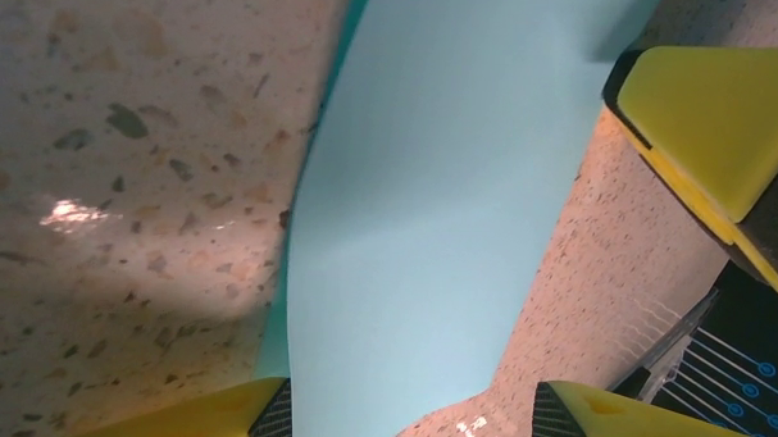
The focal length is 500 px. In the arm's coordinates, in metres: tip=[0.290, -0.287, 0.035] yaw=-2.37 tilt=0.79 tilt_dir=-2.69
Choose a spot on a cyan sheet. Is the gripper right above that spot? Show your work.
Cyan sheet: pixel (500, 17)
Going straight down, the gripper lands at: (337, 323)
Gap right in the picture ≈ 0.044 m
Gap up in the picture ≈ 0.055 m
Picture right, in the arm's axes = (cos(yaw), sin(yaw)) = (cos(-2.37), sin(-2.37)) = (-0.717, -0.697)
Picture up, in the arm's axes = (-sin(yaw), cos(yaw)) = (0.697, -0.717)
Move = gap right × picture right + gap up × picture up = 0.044 × (-0.717, -0.697) + 0.055 × (0.697, -0.717) = (0.007, -0.070) m
New position = tip + move = (0.290, -0.287) + (0.007, -0.070) = (0.297, -0.357) m
Distance to move = √(0.007² + (-0.070)²) = 0.070 m
Lined up (within 0.02 m)? 0.070 ≥ 0.02, so no
